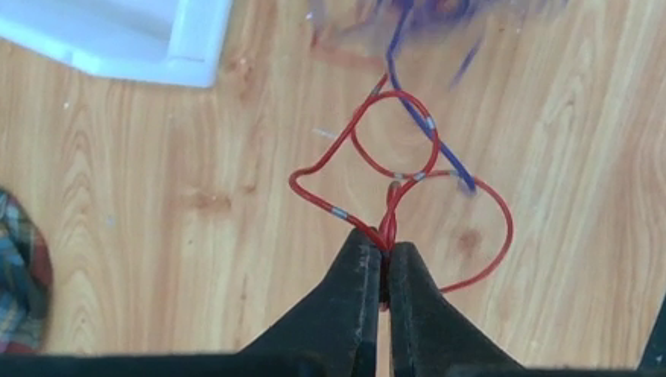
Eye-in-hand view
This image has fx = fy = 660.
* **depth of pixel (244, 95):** 409 mm
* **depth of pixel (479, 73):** 359 mm
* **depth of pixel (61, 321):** 508 mm
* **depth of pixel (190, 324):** 471 mm
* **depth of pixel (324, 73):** 388 mm
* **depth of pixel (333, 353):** 82 mm
